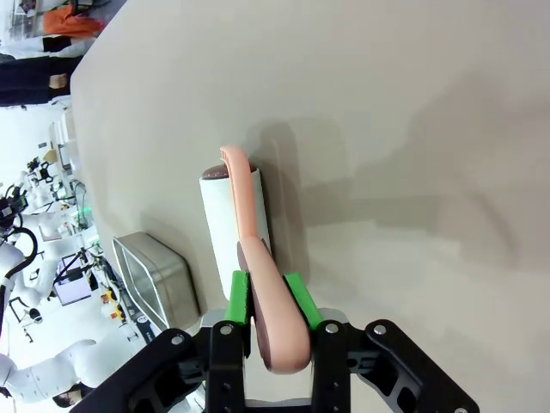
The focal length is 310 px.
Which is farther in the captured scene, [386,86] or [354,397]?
[354,397]

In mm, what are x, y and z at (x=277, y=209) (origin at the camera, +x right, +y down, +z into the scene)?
(1, -2, 243)

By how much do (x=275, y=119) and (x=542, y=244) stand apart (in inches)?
7.29

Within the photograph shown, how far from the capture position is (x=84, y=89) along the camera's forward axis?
59.4 cm

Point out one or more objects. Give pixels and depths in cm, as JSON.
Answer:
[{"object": "lint roller", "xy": [259, 285], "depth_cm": 13.6}]

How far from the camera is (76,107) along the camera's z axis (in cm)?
69.8

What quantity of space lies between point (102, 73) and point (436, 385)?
2.011ft

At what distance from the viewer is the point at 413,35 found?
129 mm

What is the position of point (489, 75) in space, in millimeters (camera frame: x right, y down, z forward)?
(98, -63, 110)

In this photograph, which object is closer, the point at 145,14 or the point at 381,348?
the point at 381,348

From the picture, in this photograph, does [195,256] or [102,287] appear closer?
[195,256]

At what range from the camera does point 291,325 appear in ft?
0.368

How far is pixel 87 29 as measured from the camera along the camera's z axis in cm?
256.6

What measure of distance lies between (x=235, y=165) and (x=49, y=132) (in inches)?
165.22

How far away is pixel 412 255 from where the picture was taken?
17.0 centimetres

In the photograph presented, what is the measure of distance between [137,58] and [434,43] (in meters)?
0.362

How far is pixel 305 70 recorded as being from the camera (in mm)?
183

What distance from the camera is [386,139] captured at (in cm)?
16.1
